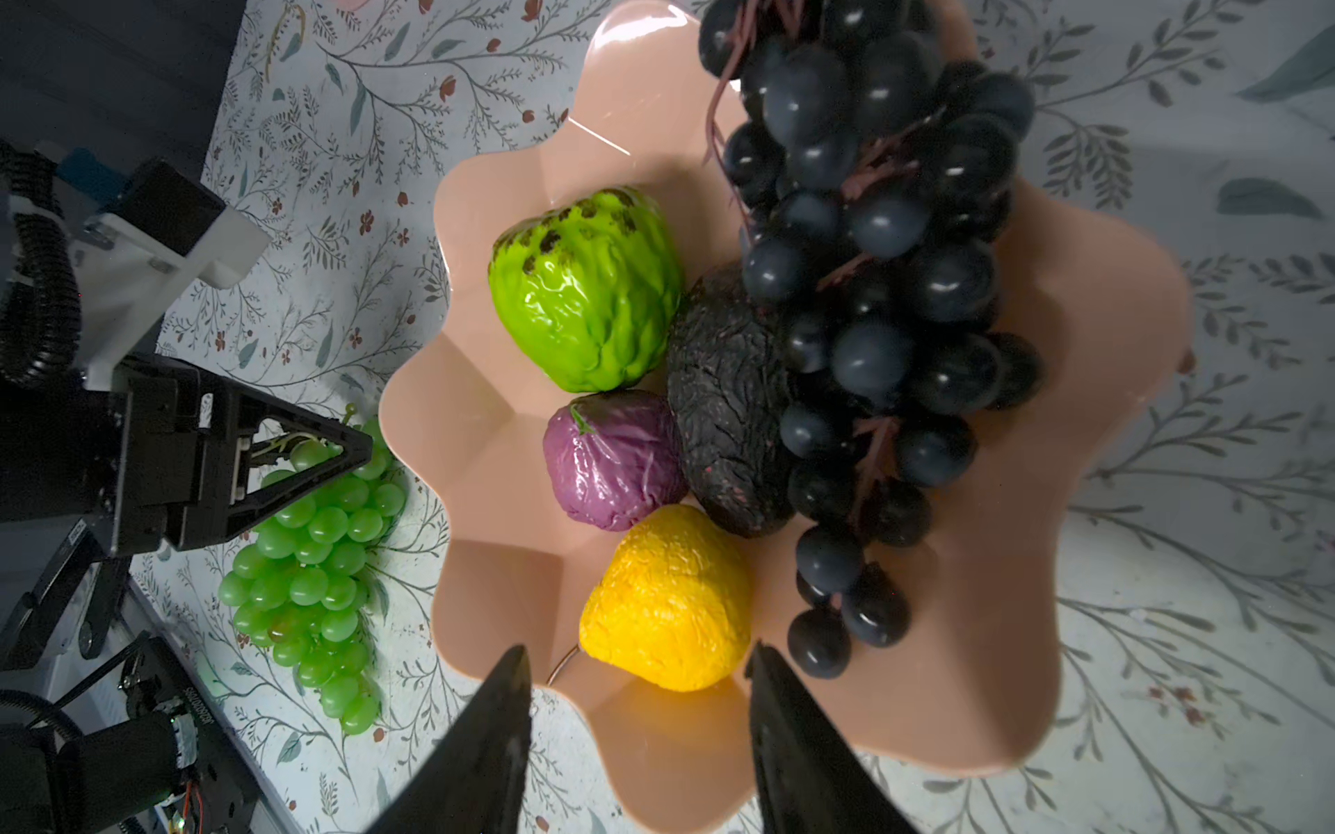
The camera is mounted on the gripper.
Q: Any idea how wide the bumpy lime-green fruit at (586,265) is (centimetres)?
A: About 6.6 cm.
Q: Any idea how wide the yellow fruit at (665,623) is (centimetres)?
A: About 4.8 cm.
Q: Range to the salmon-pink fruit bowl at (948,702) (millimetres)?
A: About 116 mm.
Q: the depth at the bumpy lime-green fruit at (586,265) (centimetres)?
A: About 15.2 cm.
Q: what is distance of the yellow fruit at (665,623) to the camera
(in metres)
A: About 0.140 m.
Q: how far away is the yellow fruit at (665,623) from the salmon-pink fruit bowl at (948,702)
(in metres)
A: About 0.074 m.
